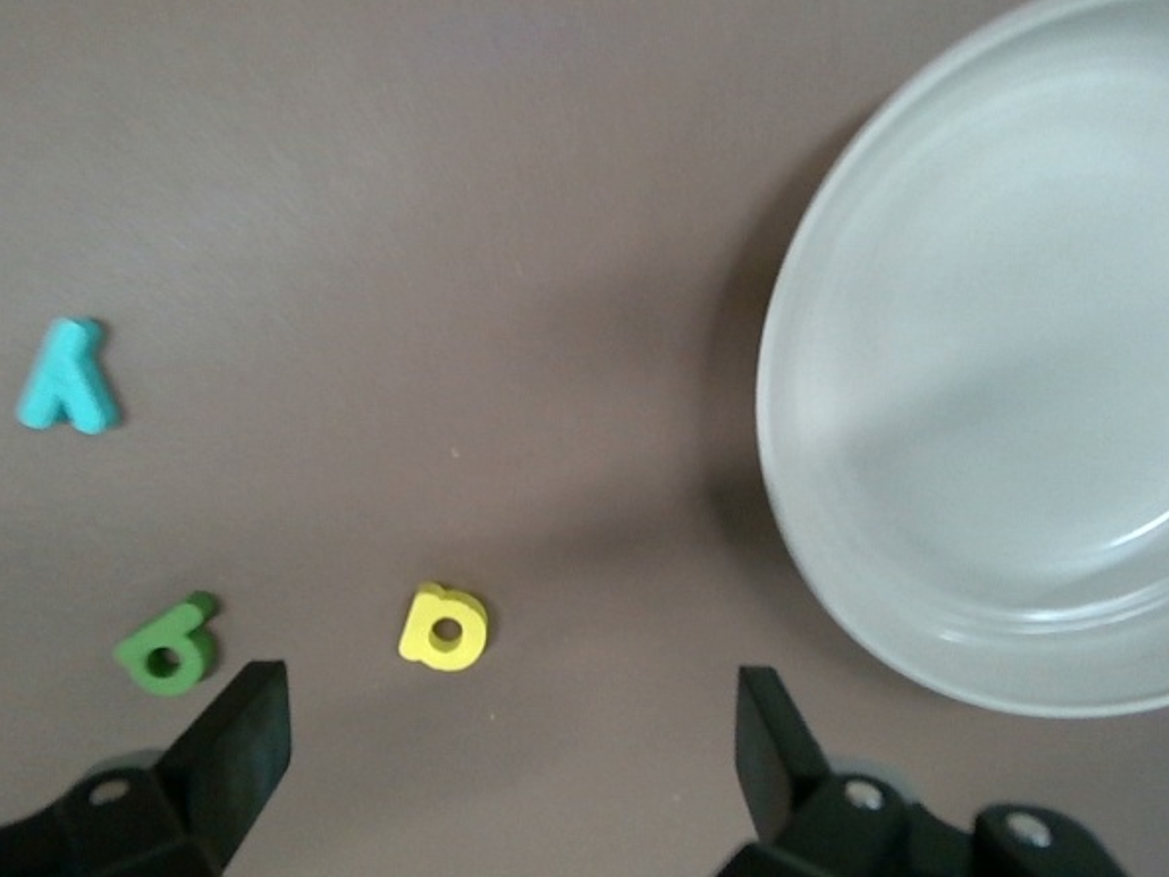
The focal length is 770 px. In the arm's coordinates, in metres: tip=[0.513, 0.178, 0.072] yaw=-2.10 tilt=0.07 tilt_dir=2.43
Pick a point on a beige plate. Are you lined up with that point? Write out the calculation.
Beige plate: at (1000, 384)
Where the gripper would land: (535, 554)
Offset right in the picture ≈ 0.138 m
Offset up in the picture ≈ 0.052 m
Picture right, in the arm's axes = (cos(yaw), sin(yaw)) = (cos(-2.10), sin(-2.10)) = (-0.505, -0.863)
Picture up, in the arm's axes = (-sin(yaw), cos(yaw)) = (0.863, -0.505)
Move = offset right * picture right + offset up * picture up = 0.138 * (-0.505, -0.863) + 0.052 * (0.863, -0.505) = (-0.025, -0.145) m
Goal = tip + move = (0.513, 0.178) + (-0.025, -0.145) = (0.488, 0.033) m
Length of the move = sqrt((-0.025)^2 + (-0.145)^2) = 0.147 m
Lined up (within 0.02 m)? 0.147 >= 0.02, so no
